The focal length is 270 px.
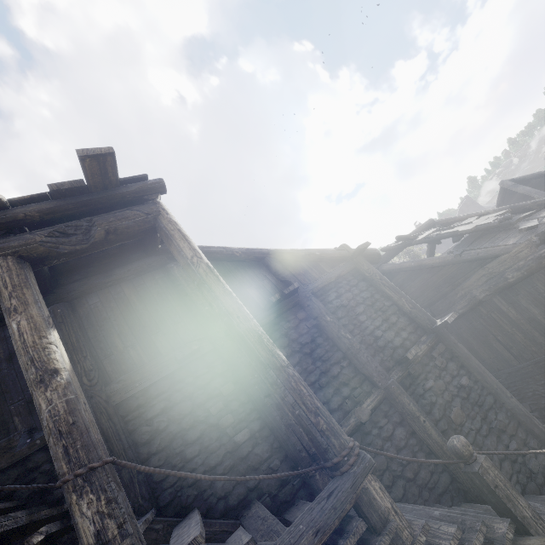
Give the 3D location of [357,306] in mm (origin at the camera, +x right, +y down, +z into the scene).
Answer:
(2296, 934, 7383)

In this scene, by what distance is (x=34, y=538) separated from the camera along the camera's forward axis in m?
2.32

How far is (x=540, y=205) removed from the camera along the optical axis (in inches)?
412

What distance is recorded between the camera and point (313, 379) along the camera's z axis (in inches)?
236

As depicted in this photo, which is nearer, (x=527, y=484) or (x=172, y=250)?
(x=172, y=250)

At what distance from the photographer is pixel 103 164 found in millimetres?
4172

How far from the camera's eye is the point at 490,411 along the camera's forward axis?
647cm

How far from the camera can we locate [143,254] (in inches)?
269

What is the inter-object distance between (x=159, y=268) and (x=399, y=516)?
6273 millimetres

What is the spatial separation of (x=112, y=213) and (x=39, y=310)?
6.11 feet

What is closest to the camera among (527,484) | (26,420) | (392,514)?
(392,514)

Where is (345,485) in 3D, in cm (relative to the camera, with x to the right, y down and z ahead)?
(82, 239, 305)

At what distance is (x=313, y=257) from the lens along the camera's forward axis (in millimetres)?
8016

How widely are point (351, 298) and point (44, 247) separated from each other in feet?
21.8

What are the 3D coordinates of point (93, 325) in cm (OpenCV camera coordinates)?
(-369, 110, 561)

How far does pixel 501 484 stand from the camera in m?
3.47

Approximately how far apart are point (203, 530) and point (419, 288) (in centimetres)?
1067

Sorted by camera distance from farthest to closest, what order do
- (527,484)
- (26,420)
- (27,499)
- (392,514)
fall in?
(527,484), (26,420), (27,499), (392,514)

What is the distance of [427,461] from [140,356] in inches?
201

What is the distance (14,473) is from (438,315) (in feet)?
40.6

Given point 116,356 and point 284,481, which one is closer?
point 284,481

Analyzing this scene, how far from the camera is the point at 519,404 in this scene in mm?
6609

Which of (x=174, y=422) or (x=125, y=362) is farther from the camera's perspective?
(x=125, y=362)
